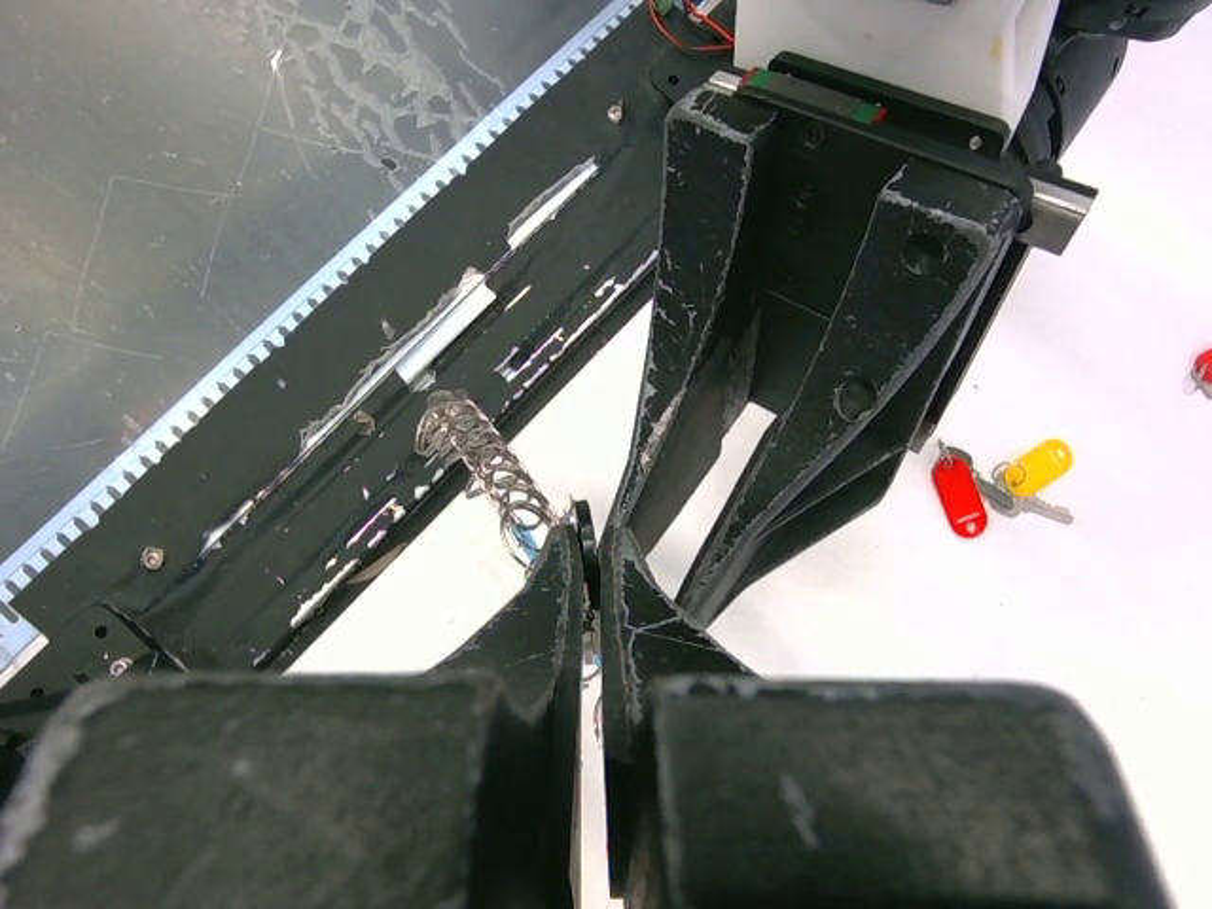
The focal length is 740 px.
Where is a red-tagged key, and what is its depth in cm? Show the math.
Position in the image: (953, 478)
Opposite edges: (942, 445), (974, 536)
Size in the image = √((974 − 942)² + (536 − 445)²) = 96 px
Actual size ≈ 5.6 cm
Distance from the camera = focal length × actual size ÷ size in the image = 740 × 5.6 ÷ 96 = 43.2 cm
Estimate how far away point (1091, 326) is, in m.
0.452
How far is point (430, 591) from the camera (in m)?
0.393
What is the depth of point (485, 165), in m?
0.420
